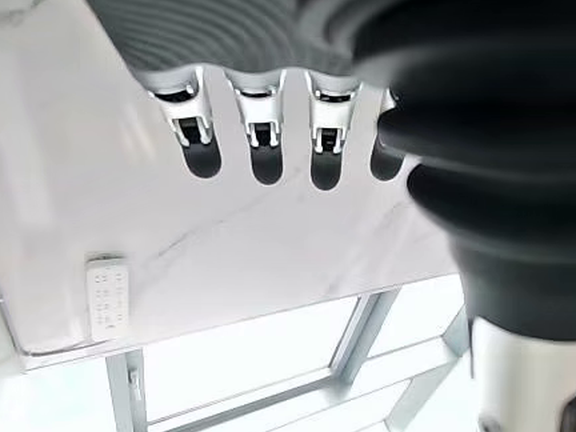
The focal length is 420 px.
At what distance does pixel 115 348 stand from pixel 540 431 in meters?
0.96

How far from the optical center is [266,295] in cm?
100.2

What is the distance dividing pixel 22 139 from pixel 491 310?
0.68 meters

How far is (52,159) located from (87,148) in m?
0.05

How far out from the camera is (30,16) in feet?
1.76

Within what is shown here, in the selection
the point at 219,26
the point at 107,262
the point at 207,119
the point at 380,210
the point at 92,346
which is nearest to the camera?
the point at 219,26

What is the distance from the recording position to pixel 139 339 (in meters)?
0.91

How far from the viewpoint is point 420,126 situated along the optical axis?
0.203 ft

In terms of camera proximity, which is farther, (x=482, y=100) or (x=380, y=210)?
(x=380, y=210)

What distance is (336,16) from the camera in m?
0.06

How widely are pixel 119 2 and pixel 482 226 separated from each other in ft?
0.22

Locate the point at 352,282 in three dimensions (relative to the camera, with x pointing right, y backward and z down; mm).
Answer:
(177, -1124, 186)

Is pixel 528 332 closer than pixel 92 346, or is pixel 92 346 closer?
pixel 528 332

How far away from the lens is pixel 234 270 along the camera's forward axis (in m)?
0.91

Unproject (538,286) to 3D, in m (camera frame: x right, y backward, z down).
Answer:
(0.037, -0.056, 0.010)

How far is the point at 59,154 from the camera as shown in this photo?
63.3 cm

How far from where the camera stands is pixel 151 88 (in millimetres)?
110

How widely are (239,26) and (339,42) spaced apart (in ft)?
0.06

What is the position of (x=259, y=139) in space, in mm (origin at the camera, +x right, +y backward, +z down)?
(-13, -194, -34)

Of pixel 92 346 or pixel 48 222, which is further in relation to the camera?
pixel 92 346

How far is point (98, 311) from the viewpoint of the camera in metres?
0.82

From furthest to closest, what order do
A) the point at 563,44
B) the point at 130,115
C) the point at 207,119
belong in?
the point at 130,115, the point at 207,119, the point at 563,44

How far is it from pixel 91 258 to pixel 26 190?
0.512 ft
